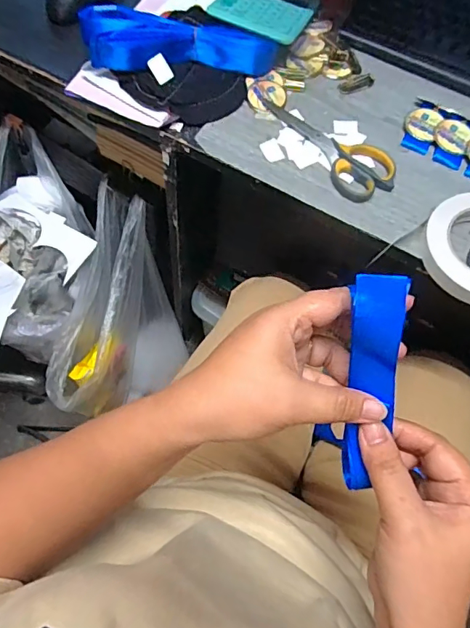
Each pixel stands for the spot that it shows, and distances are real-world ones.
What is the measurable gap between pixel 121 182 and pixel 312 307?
0.479 metres

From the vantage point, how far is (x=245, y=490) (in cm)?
44.1

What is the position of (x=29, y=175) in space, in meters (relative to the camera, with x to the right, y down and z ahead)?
(-0.336, -0.225, 0.751)

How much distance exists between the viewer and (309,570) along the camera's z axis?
1.262 ft

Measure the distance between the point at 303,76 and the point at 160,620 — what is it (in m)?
0.546

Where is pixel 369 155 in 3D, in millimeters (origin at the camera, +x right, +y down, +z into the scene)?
(138, -162, 490)

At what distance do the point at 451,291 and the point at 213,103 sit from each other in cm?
31.5

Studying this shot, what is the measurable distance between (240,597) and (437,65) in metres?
0.585

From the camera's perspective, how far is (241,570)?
1.031 feet

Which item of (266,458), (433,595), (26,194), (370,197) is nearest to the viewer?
(433,595)

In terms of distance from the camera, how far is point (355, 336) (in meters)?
0.263

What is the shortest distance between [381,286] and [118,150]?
19.23 inches

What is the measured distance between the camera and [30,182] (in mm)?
741

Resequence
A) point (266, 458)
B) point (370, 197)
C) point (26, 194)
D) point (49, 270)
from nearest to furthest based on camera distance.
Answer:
point (370, 197)
point (266, 458)
point (49, 270)
point (26, 194)

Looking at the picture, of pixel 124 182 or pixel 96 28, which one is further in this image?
pixel 124 182

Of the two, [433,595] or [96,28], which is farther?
[96,28]

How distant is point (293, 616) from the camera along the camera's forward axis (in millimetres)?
293

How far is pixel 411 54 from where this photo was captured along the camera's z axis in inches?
22.21

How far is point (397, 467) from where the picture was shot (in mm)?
266

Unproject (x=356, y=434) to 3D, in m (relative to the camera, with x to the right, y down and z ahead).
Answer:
(0.073, 0.073, 0.283)

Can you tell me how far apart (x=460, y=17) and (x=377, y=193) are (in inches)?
11.19

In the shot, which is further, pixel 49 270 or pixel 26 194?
pixel 26 194

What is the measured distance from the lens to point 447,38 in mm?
569
